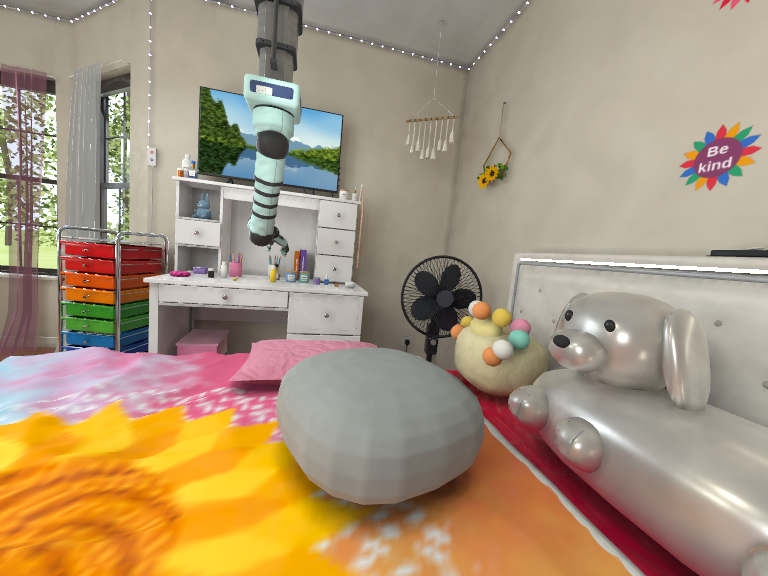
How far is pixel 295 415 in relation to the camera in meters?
0.53

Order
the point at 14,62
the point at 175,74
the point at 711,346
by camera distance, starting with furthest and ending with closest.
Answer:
the point at 14,62
the point at 175,74
the point at 711,346

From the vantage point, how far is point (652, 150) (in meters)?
1.02

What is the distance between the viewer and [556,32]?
1.48m

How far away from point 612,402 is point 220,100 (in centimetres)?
236.1

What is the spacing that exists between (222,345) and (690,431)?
2077 millimetres

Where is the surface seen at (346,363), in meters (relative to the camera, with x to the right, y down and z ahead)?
(-0.078, 0.157, 0.638)

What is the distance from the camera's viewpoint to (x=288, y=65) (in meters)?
1.07

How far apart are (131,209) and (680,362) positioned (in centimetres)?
275.5

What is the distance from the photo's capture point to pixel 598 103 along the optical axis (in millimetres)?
1227

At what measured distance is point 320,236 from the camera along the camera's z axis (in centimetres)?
199.2

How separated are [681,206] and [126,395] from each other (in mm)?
1664

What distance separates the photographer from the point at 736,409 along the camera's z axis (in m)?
0.70

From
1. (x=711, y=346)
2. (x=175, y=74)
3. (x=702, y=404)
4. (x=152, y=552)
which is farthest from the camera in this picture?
(x=175, y=74)

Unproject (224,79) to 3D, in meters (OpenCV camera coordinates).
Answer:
(-1.023, -1.338, 1.973)

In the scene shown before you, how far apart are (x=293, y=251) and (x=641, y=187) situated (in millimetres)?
1893

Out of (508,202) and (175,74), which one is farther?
(175,74)

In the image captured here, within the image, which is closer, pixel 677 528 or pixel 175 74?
pixel 677 528

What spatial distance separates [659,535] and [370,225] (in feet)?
6.80

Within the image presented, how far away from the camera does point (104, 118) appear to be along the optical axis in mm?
2288

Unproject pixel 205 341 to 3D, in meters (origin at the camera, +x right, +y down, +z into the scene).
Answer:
(-1.037, 0.311, 1.786)

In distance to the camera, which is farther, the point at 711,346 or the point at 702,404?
the point at 711,346

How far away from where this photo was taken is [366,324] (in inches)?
94.29
